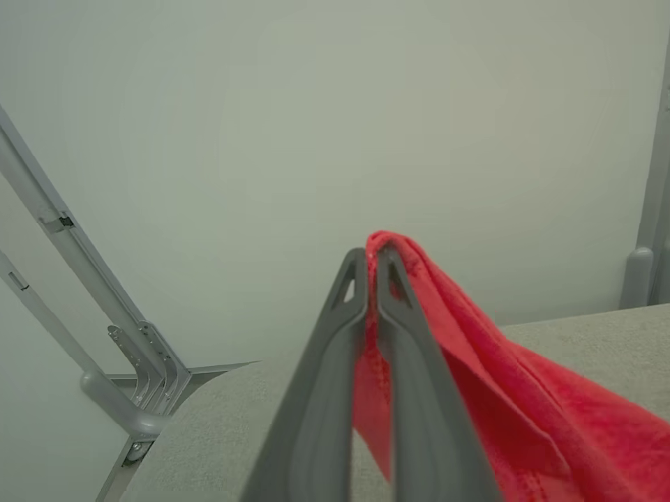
The spot at [262, 401] or the spot at [2, 331], farther from camera?
The spot at [2, 331]
Which of these two is further from the camera: the spot at [190, 198], the spot at [229, 77]?
The spot at [190, 198]
What distance separates the spot at [202, 456] from the camera, in cm?
Approx. 30.8 cm
What depth would a depth sensor at the camera report for the spot at [624, 242], in cm?
Approx. 52.6 cm
In this picture, how far from the camera is the spot at [485, 222], in cm?
Approx. 54.1 cm
The spot at [485, 222] and the spot at [202, 456]: distance, in cm?
Approx. 48.7 cm
